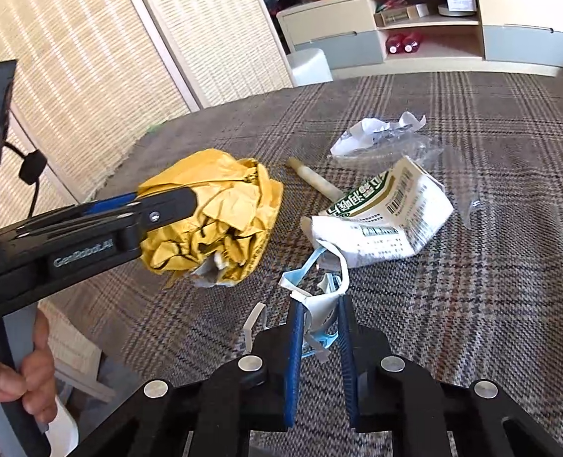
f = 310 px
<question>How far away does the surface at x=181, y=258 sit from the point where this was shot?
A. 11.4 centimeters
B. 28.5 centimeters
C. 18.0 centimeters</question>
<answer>C</answer>
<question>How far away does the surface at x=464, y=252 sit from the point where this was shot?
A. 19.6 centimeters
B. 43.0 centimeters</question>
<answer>A</answer>
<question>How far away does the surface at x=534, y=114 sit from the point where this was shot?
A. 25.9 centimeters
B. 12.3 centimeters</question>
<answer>A</answer>
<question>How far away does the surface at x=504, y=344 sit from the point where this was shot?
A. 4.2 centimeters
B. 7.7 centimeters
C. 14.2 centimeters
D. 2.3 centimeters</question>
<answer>C</answer>
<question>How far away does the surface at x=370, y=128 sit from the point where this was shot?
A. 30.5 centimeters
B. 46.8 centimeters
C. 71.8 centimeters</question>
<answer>A</answer>
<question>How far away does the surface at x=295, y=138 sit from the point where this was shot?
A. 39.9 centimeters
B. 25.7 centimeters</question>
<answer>A</answer>
